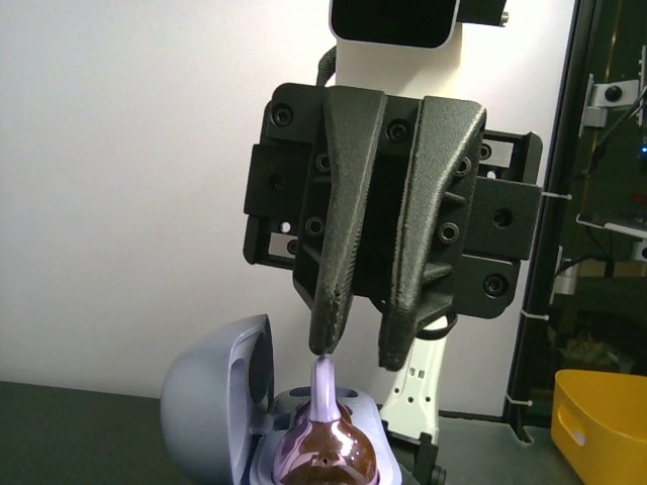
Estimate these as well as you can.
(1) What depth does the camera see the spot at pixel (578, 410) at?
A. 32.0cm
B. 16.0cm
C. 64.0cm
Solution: C.
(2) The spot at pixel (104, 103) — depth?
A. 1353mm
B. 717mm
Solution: B.
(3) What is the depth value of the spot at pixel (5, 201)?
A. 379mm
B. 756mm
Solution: B.
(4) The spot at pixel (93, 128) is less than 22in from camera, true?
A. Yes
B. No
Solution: B.
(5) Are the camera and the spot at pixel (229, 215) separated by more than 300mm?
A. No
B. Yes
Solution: B.
